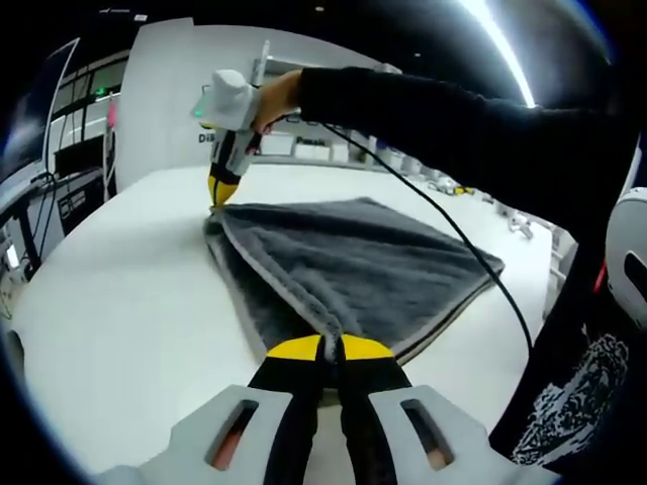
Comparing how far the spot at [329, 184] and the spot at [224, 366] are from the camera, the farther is the spot at [329, 184].
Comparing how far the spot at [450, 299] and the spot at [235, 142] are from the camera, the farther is the spot at [235, 142].
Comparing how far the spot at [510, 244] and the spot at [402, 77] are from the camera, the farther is the spot at [510, 244].
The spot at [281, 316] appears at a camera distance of 14.8 cm.
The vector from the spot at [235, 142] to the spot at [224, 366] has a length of 26.5 cm.
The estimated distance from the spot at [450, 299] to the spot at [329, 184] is 57.3 cm.
